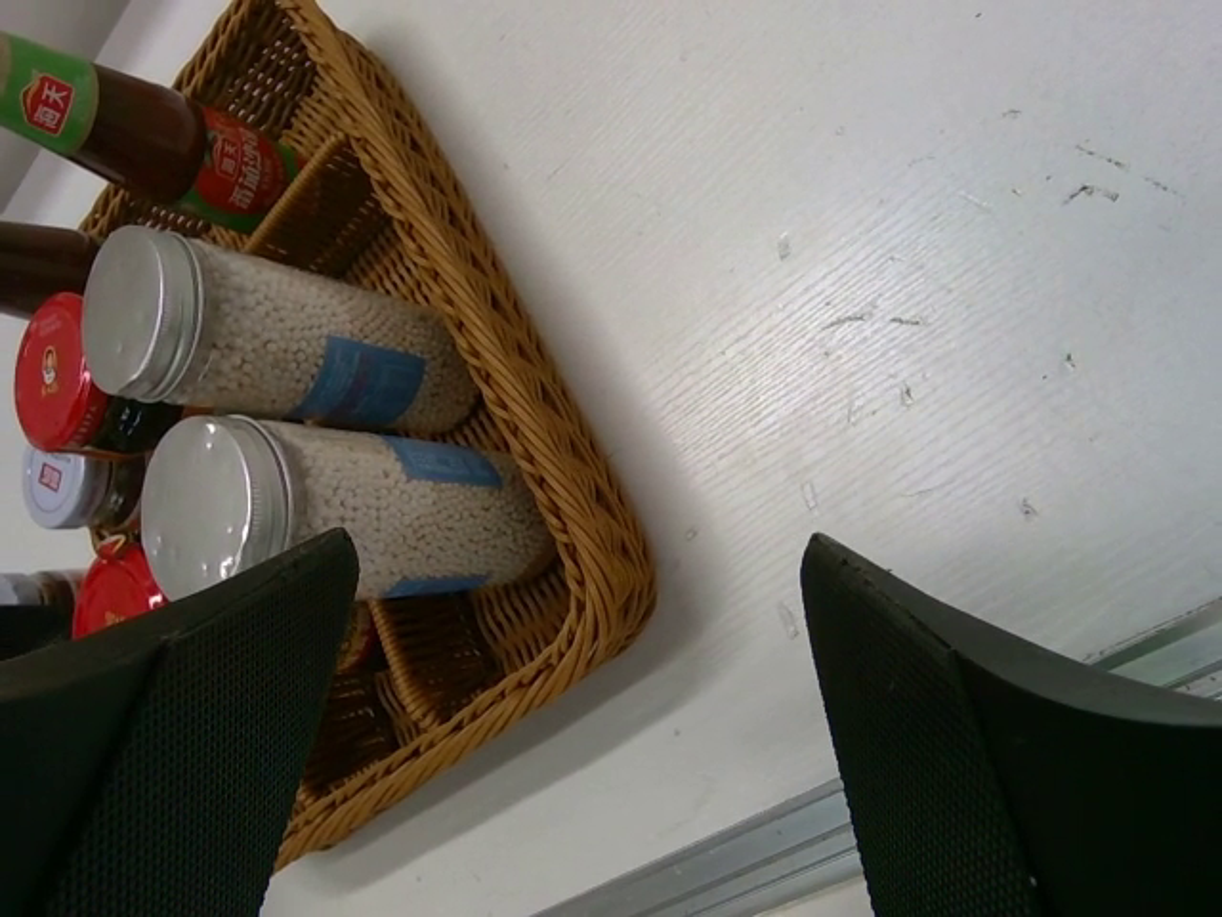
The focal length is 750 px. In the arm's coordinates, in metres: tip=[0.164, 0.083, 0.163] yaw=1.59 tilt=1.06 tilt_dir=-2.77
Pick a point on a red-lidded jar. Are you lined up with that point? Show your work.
Red-lidded jar: pixel (65, 415)
Spot straight below the gripper: (809, 540)
Gap right in the image ≈ -0.252 m
Gap up in the image ≈ 0.047 m
Image right, in the arm's axes = (cos(yaw), sin(yaw)) = (cos(1.59), sin(1.59)) = (-0.019, 1.000)
Image up, in the arm's axes = (-sin(yaw), cos(yaw)) = (-1.000, -0.019)
Move = gap right × image right + gap up × image up = -0.252 × (-0.019, 1.000) + 0.047 × (-1.000, -0.019) = (-0.042, -0.253) m
Target = tip + move = (0.164, 0.083) + (-0.042, -0.253) = (0.122, -0.170) m
Distance to move = √((-0.042)² + (-0.253)²) = 0.256 m
Lined up (within 0.02 m)? 0.256 ≥ 0.02, so no
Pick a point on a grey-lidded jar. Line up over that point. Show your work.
Grey-lidded jar: pixel (197, 323)
Spot straight below the gripper: (809, 540)
Gap right in the image ≈ -0.155 m
Gap up in the image ≈ 0.069 m
Image right, in the arm's axes = (cos(yaw), sin(yaw)) = (cos(1.59), sin(1.59)) = (-0.019, 1.000)
Image up, in the arm's axes = (-sin(yaw), cos(yaw)) = (-1.000, -0.019)
Move = gap right × image right + gap up × image up = -0.155 × (-0.019, 1.000) + 0.069 × (-1.000, -0.019) = (-0.066, -0.156) m
Target = tip + move = (0.164, 0.083) + (-0.066, -0.156) = (0.098, -0.073) m
Distance to move = √((-0.066)² + (-0.156)²) = 0.169 m
Lined up to begin with (within 0.02 m)? 0.169 ≥ 0.02, so no
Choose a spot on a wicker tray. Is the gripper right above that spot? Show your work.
Wicker tray: pixel (384, 199)
Spot straight below the gripper: (809, 540)
Gap right in the image ≈ -0.166 m
Gap up in the image ≈ 0.145 m
Image right, in the arm's axes = (cos(yaw), sin(yaw)) = (cos(1.59), sin(1.59)) = (-0.019, 1.000)
Image up, in the arm's axes = (-sin(yaw), cos(yaw)) = (-1.000, -0.019)
Move = gap right × image right + gap up × image up = -0.166 × (-0.019, 1.000) + 0.145 × (-1.000, -0.019) = (-0.142, -0.169) m
Target = tip + move = (0.164, 0.083) + (-0.142, -0.169) = (0.022, -0.086) m
Distance to move = √((-0.142)² + (-0.169)²) = 0.221 m
Lined up (within 0.02 m)? 0.221 ≥ 0.02, so no
